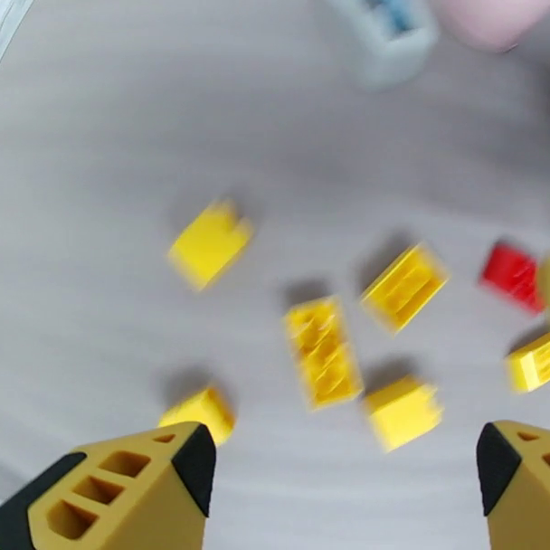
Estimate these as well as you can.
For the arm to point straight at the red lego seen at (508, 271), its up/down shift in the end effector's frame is 1.4 in down.
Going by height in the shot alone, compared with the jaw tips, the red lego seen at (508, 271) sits higher.
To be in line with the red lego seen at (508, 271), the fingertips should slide 5.0 in right.
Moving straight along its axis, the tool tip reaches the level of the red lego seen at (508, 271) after 6.6 in.
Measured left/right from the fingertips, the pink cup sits 5.4 in right.
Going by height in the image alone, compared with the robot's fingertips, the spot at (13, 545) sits lower.
